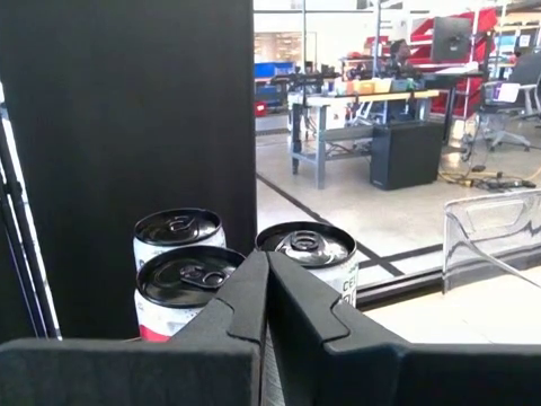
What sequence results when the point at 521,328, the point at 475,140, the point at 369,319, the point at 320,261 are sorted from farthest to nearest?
the point at 475,140 > the point at 521,328 > the point at 320,261 > the point at 369,319

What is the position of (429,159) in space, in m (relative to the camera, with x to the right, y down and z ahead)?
(1.545, -0.423, 3.709)

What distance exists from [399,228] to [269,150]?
182.2cm

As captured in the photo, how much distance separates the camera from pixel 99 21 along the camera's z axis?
2.083 ft

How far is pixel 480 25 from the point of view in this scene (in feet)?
13.515

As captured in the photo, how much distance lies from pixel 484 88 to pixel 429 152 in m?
1.170

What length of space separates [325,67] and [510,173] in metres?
2.112

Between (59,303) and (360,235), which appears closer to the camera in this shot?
(59,303)

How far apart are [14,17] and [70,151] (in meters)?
0.238

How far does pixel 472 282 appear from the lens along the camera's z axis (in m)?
0.415

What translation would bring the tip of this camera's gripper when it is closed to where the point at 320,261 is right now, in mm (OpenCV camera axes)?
(25, 10, 79)

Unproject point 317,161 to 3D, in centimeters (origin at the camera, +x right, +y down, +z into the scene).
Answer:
(48.4, -43.4, 392.2)

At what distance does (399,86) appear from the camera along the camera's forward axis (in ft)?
12.199

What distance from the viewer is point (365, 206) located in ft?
10.865

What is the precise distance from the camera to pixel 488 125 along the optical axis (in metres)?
4.262

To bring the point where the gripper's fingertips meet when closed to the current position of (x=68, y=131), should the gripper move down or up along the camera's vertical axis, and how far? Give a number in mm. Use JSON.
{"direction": "up", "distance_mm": 156}

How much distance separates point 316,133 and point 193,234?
3.707 m

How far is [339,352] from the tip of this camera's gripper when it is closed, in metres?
0.056

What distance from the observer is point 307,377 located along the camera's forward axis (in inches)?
2.68

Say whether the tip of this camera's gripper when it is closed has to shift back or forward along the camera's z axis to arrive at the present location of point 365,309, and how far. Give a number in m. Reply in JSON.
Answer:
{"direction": "forward", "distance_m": 0.279}

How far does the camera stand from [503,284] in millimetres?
434

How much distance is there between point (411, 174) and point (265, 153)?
5.052 feet

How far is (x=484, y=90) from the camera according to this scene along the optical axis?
164.12 inches

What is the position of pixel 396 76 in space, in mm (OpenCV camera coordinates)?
(1241, -1263, 3756)

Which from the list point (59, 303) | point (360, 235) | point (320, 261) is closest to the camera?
point (320, 261)

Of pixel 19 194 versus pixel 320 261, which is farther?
pixel 19 194

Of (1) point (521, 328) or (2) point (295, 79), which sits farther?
(2) point (295, 79)
